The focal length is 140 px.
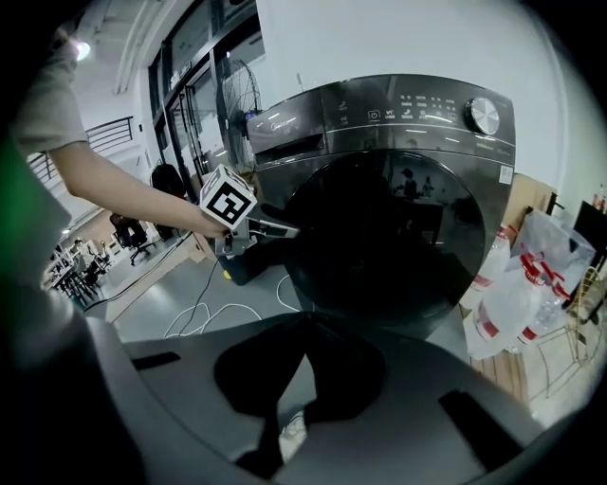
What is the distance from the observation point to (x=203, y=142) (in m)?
1.616

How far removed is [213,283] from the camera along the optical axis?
1.039 m

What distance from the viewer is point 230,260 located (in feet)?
2.896

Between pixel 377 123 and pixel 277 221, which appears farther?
pixel 277 221

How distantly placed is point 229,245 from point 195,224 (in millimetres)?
76

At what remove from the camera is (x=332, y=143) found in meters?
0.234

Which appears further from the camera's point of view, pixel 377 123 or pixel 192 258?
pixel 192 258

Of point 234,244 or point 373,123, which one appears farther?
point 234,244

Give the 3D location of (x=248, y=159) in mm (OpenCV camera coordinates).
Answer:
(-563, -790, 1205)

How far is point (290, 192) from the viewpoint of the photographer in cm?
33.6

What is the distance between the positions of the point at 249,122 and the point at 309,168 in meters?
0.205

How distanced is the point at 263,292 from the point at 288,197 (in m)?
0.760

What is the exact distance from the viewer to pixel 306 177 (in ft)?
0.967

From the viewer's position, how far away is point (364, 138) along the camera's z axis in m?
0.206

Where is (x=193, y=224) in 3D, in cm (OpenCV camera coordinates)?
(-19.9, -3.0, 21.1)

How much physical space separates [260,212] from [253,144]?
19.5cm

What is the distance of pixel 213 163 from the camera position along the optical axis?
1761 mm

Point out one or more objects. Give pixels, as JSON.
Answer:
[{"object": "knob", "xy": [484, 116]}]
